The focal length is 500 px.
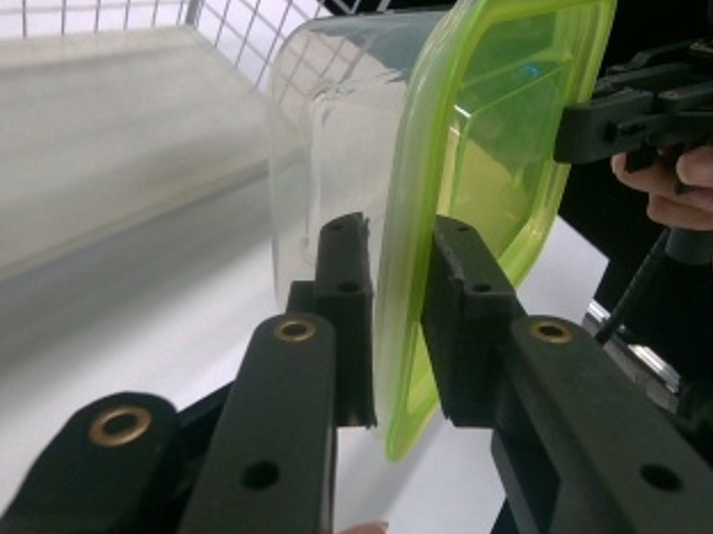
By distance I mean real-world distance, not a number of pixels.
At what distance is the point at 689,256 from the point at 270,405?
0.279m

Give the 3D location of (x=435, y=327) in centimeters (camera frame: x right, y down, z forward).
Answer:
(1.5, 1.2, 9.6)

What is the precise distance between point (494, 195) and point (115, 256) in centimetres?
21.1

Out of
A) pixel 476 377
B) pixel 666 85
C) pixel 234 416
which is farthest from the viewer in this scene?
pixel 666 85

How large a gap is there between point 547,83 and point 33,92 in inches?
12.41

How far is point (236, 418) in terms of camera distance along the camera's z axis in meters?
0.059

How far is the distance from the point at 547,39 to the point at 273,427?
0.529ft

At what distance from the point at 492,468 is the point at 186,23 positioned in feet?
1.466

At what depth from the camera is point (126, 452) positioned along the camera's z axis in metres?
0.056

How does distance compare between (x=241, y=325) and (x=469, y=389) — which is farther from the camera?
(x=241, y=325)

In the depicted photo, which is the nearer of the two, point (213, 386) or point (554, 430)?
point (554, 430)

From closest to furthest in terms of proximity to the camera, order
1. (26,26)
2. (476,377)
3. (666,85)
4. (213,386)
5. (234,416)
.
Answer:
1. (234,416)
2. (476,377)
3. (666,85)
4. (213,386)
5. (26,26)

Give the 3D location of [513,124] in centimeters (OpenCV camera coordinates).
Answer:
(5.6, -5.1, 17.8)

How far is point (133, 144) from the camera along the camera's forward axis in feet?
1.074

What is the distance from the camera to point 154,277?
28.4 centimetres

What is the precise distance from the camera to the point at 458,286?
0.283ft

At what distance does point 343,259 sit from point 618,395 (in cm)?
5.2

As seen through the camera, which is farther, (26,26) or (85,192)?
(26,26)

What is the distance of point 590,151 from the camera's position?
0.195 m

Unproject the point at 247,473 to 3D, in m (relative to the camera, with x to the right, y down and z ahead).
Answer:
(-0.011, 0.022, 0.052)

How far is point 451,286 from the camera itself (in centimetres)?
8.8

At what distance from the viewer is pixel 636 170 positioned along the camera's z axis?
0.243 m

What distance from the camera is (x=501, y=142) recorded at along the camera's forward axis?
17.9 cm
